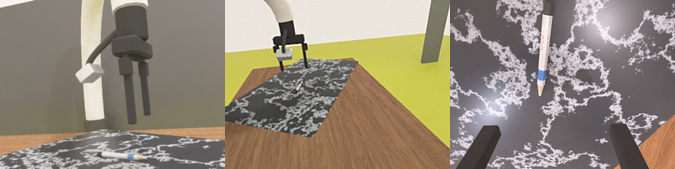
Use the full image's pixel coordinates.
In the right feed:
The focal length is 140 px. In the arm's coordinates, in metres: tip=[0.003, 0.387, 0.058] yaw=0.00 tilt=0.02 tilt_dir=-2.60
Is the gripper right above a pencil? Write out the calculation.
Pencil: at (544, 44)
Where the gripper would land: (558, 85)
Gap right in the image ≈ -0.011 m
Gap up in the image ≈ 0.056 m
Image right, in the arm's axes = (cos(yaw), sin(yaw)) = (cos(0.00), sin(0.00)) = (1.000, 0.000)
Image up, in the arm's axes = (-sin(yaw), cos(yaw)) = (0.000, 1.000)
Move = gap right × image right + gap up × image up = -0.011 × (1.000, 0.000) + 0.056 × (0.000, 1.000) = (-0.011, 0.056) m
Goal = tip + move = (0.003, 0.387) + (-0.011, 0.056) = (-0.008, 0.443) m
Length of the move = √((-0.011)² + 0.056²) = 0.057 m
Lined up (within 0.02 m)? 0.057 ≥ 0.02, so no
